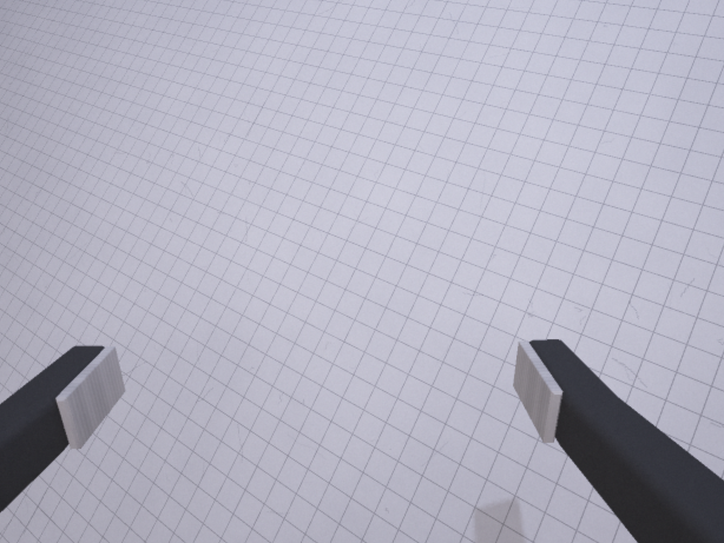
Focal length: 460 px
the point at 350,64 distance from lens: 8.0 inches.
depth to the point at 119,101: 9.6 inches.
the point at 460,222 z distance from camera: 6.5 inches.
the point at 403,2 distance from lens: 8.0 inches.
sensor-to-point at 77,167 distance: 9.4 inches.
